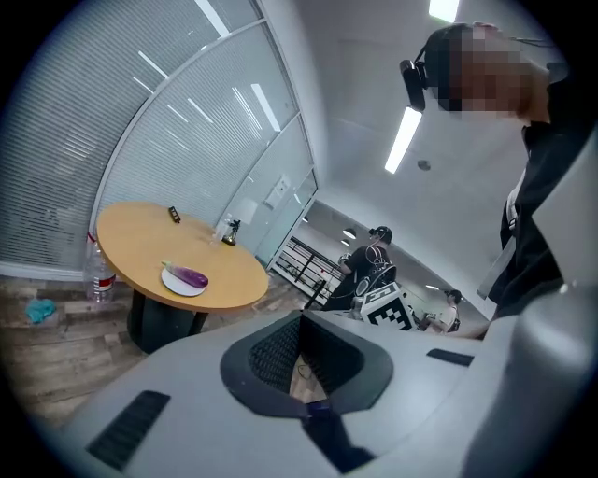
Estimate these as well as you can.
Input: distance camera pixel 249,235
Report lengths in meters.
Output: 2.02
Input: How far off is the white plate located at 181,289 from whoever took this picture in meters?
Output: 0.35
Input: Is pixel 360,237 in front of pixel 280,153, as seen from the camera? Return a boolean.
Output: false
